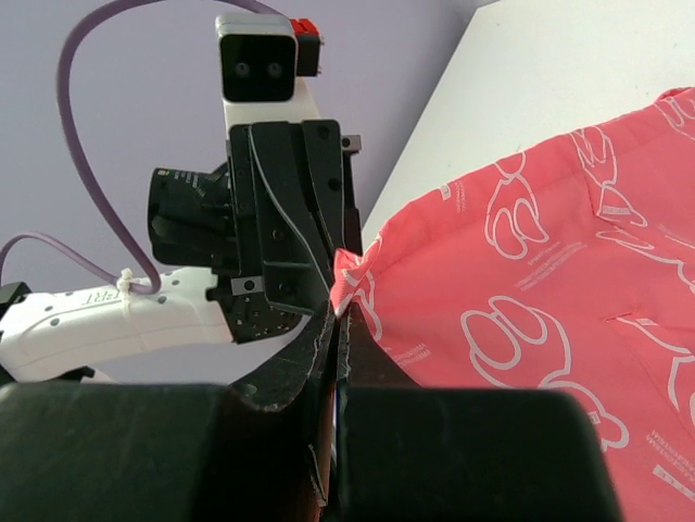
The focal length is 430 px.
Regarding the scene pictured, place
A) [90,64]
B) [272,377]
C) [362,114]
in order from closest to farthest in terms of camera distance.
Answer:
[272,377] → [90,64] → [362,114]

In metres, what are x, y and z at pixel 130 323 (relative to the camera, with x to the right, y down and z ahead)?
(-0.184, 0.053, 0.346)

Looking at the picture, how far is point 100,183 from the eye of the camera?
63.0cm

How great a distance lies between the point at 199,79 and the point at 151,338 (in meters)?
0.453

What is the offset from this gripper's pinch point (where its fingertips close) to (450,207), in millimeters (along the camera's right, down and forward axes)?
(54, -45, 75)

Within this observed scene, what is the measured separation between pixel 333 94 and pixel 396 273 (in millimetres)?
610

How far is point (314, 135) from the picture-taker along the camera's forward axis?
0.219m

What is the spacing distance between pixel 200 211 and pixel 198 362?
23.28 inches

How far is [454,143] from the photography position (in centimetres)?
62.8

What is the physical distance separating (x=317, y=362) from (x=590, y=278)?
0.712ft

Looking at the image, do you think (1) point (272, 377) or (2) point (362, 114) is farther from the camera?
(2) point (362, 114)

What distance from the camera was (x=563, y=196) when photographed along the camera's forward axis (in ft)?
0.868

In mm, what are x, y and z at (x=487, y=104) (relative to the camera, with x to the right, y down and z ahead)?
(183, -215, 596)

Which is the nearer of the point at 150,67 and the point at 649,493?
the point at 649,493

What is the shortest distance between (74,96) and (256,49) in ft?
1.683

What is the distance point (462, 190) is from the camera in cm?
23.1

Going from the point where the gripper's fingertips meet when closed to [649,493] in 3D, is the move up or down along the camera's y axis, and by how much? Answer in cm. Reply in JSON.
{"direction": "down", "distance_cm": 9.1}

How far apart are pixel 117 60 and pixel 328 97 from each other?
319 mm

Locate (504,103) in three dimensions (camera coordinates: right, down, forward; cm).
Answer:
(19.6, -20.5, 56.4)

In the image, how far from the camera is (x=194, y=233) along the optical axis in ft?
0.916

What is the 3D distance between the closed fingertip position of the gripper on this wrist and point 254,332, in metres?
0.223

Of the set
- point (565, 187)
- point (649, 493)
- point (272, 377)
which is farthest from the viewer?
point (565, 187)

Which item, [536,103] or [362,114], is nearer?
[536,103]

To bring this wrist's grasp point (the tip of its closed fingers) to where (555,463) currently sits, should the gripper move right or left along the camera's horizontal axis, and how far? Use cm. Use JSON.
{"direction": "right", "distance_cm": 2.0}

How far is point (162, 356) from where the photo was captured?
758mm

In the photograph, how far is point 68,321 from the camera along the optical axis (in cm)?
33.8

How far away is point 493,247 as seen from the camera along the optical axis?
233 millimetres
